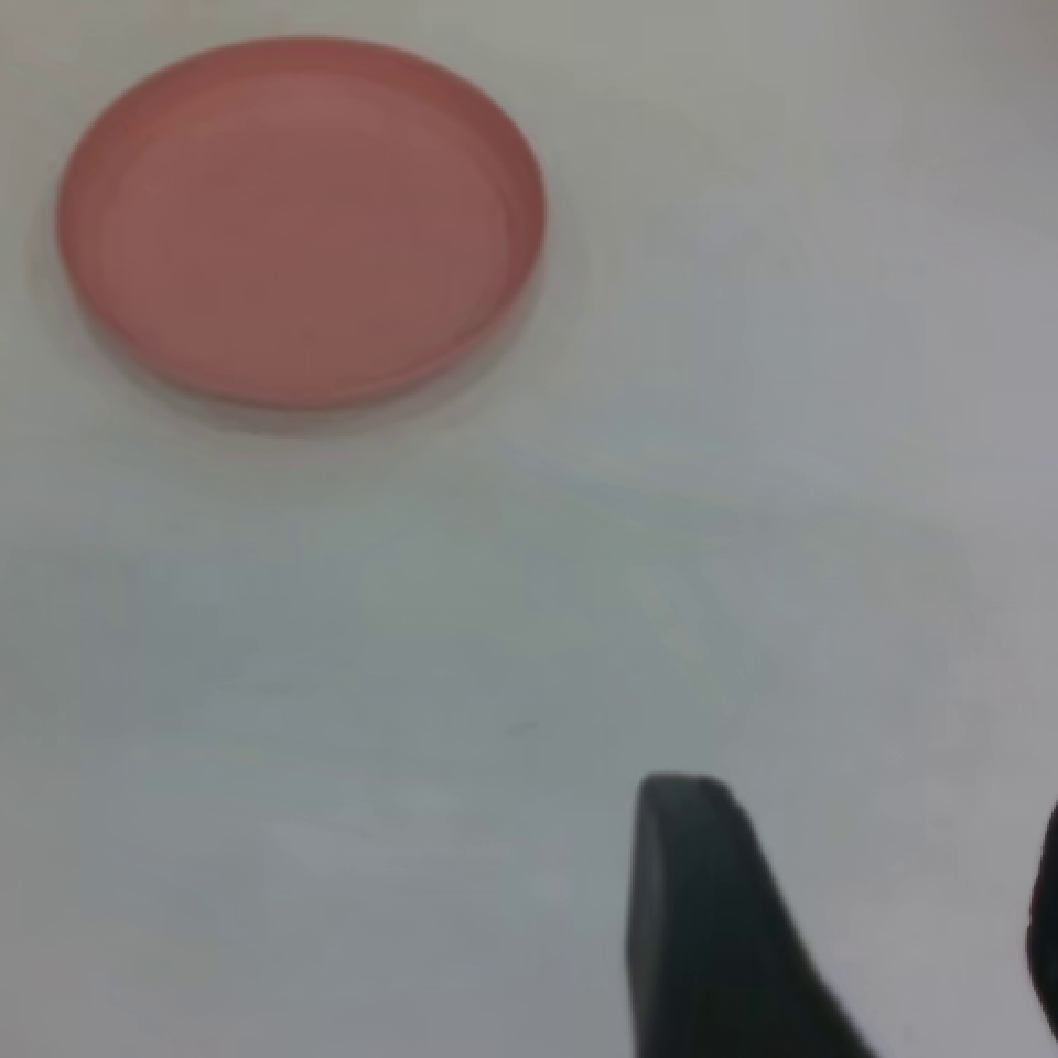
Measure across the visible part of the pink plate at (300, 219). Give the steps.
Actual size ≈ 20.2 cm
Opposite edges: (58, 222), (543, 222)
Apparent size = 543 − 58 = 485 px
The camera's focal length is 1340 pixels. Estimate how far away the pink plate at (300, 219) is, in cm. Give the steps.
Depth = focal length × actual size / apparent size = 1340 × 20.2 / 485 = 55.8 cm
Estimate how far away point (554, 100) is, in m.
0.619
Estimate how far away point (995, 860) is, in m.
0.436
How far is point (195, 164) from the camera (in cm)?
58.9
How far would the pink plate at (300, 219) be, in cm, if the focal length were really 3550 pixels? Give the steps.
Depth = focal length × actual size / apparent size = 3550 × 20.2 / 485 = 147.9 cm
